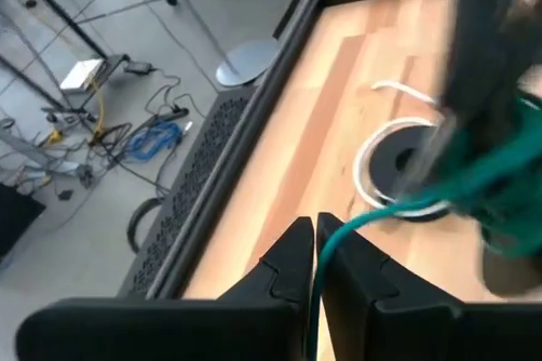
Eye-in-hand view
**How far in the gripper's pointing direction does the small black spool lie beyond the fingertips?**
0.160 m

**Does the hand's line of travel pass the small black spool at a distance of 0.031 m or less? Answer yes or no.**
No

